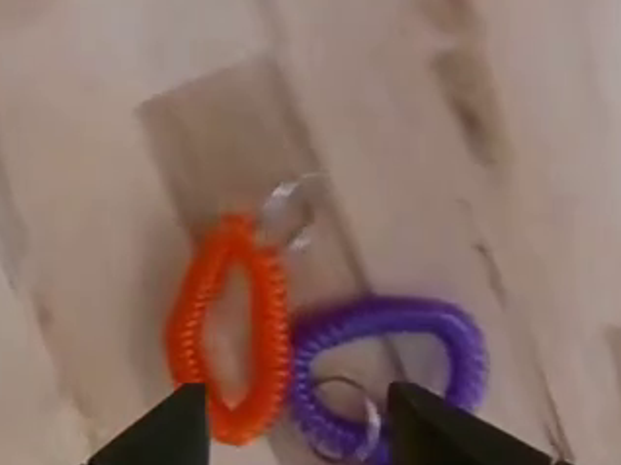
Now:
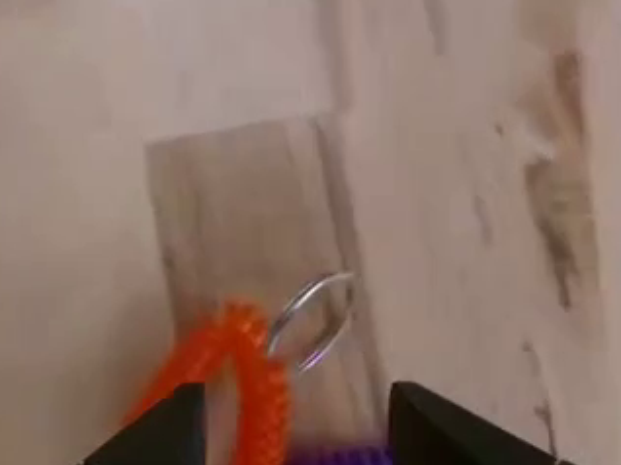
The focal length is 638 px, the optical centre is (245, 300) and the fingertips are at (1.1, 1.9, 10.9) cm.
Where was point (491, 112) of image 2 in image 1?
[394, 22]
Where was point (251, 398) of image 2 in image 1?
[256, 283]
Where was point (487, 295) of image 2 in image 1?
[422, 167]
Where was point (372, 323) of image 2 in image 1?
[338, 205]
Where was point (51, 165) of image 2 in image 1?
[67, 137]
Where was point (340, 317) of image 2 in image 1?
[314, 206]
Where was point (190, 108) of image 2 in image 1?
[164, 69]
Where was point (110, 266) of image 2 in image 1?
[128, 210]
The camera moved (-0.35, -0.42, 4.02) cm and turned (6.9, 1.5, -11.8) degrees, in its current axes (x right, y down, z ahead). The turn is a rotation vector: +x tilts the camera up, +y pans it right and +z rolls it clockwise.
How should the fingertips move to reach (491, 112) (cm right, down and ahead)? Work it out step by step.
In image 1: (394, 22)
Lens distortion: small
Corrected for the turn = (394, 22) rotated by (-6.9, -1.5, 11.8) degrees = (414, 143)
Disparity in x = 414 - 491 = -77 px
Pixels from centre = 414 - 245 = 169 px
Depth = (focal length * move right - pixels from centre * move ahead) / disparity = (638 * (-0.35) - 169 * 4.02) / (-77) = (-223.3 - 679.38) / (-77) = -902.68 / (-77) = 11.7 cm
Right of the camera = (x - centre x) * depth / focal length = (491 - 245) * 11.7 / 638 = 4.5 cm
Down from the camera = (y - centre y) * depth / focal length = (112 - 300) * 11.7 / 638 = -3.4 cm
From the fingertips = (right, down, depth) - fingertips = (4.5, -3.4, 11.7) - (1.1, 1.9, 10.9) = (3.4, -5.3, 0.8) cm
Would the fingertips close on that exact spot? no
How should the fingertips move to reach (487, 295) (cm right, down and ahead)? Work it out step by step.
In image 1: (422, 167)
Lens distortion: small
Corrected for the turn = (422, 167) rotated by (-6.9, -1.5, 11.8) degrees = (417, 282)
Disparity in x = 417 - 487 = -70 px
Pixels from centre = 417 - 245 = 172 px
Depth = (focal length * move right - pixels from centre * move ahead) / disparity = (638 * (-0.35) - 172 * 4.02) / (-70) = (-223.3 - 691.44) / (-70) = -914.74 / (-70) = 13.1 cm
Right of the camera = (x - centre x) * depth / focal length = (487 - 245) * 13.1 / 638 = 5.0 cm
Down from the camera = (y - centre y) * depth / focal length = (295 - 300) * 13.1 / 638 = -0.1 cm
From the fingertips = (right, down, depth) - fingertips = (5.0, -0.1, 13.1) - (1.1, 1.9, 10.9) = (3.9, -2.0, 2.2) cm
Would the fingertips close on that exact spot? no
